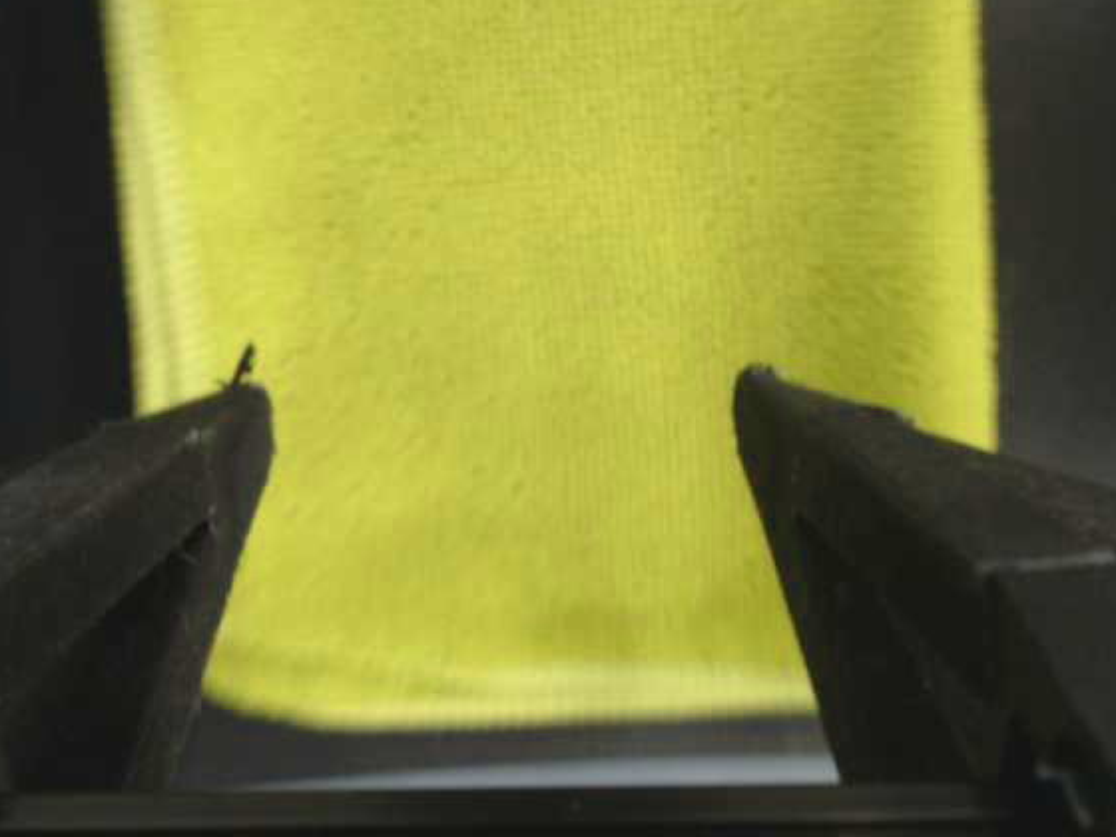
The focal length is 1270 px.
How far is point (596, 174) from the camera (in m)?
0.233
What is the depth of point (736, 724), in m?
0.251
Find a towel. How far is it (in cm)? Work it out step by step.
Location: (572, 262)
Edges: (132, 323), (990, 287)
Span in pixels = sqrt((990 - 132)^2 + (323 - 287)^2) = 859 px
Real span ≈ 16.5 cm
Distance = focal length * real span / span in pixels = 1270 * 16.5 / 859 = 24.4 cm
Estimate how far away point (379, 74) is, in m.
0.235
